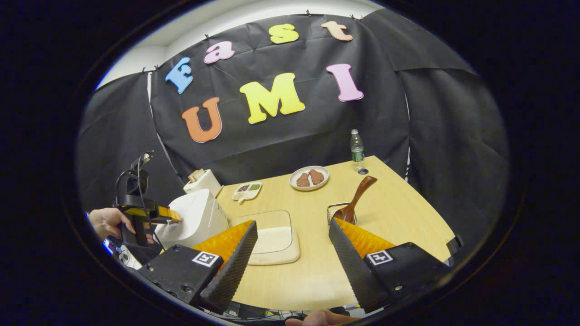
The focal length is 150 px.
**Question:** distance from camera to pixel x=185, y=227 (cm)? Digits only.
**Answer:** 29.8

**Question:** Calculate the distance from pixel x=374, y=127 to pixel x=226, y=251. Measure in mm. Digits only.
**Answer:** 973

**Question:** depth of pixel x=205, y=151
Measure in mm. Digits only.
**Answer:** 872

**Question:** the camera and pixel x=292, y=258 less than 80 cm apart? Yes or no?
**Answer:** Yes.

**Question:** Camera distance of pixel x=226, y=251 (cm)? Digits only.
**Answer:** 7.9

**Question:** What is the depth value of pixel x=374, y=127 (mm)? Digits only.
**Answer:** 783

